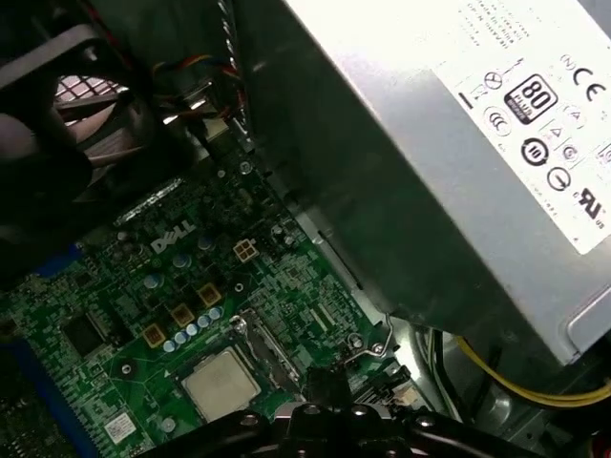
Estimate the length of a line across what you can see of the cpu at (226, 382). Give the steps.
Physical size ≈ 3.3 cm
Edge pixels: (195, 404), (247, 368)
Size in the image = sqrt((247 - 195)^2 + (404 - 368)^2) = 63 px
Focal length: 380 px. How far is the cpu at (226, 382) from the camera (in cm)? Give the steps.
Distance from the camera = focal length * physical size / size in the image = 380 * 3.3 / 63 = 19.9 cm
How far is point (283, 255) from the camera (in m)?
0.222
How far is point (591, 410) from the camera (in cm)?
21.2
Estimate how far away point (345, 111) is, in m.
0.097
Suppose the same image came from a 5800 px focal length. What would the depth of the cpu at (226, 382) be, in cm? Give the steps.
Distance from the camera = focal length * physical size / size in the image = 5800 * 3.3 / 63 = 303.8 cm
